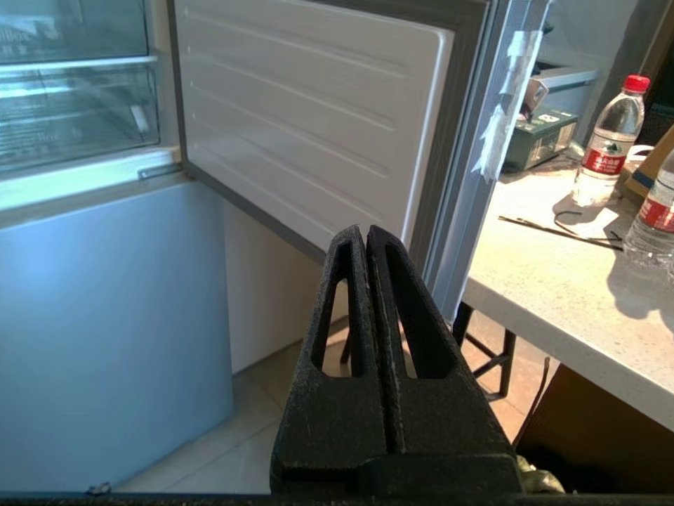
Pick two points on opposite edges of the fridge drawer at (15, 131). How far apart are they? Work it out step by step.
Actual size ≈ 15.2 cm
Opposite edges: (6, 70), (21, 168)
Apparent size = sqrt((21 - 6)^2 + (168 - 70)^2) = 99 px
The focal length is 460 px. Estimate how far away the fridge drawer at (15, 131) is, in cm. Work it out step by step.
Distance = focal length * actual size / apparent size = 460 * 15.2 / 99 = 70.6 cm
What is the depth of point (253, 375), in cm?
151.1
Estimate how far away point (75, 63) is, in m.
0.734
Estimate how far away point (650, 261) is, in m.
0.619
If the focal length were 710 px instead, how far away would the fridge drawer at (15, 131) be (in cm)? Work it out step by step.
Distance = focal length * actual size / apparent size = 710 * 15.2 / 99 = 109.0 cm
